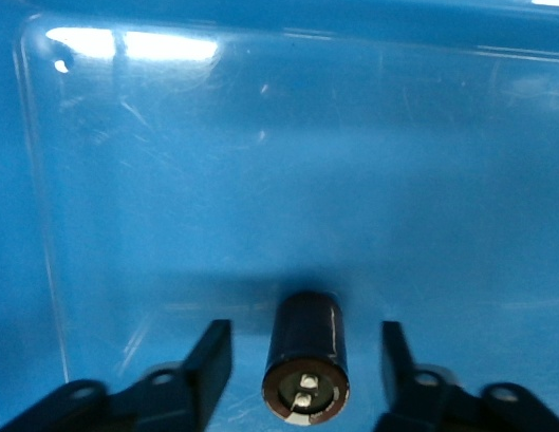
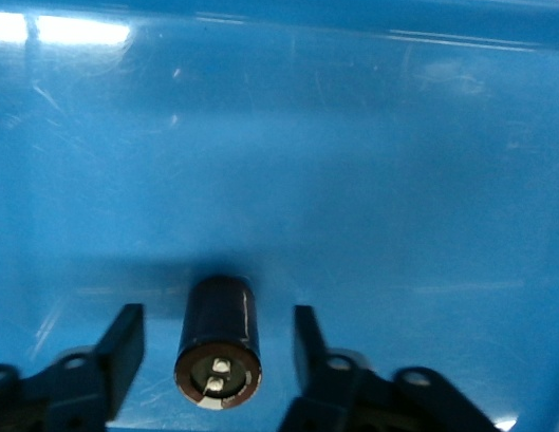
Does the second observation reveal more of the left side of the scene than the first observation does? No
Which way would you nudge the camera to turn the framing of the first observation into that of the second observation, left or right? Right
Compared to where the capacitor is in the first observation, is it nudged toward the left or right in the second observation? Left
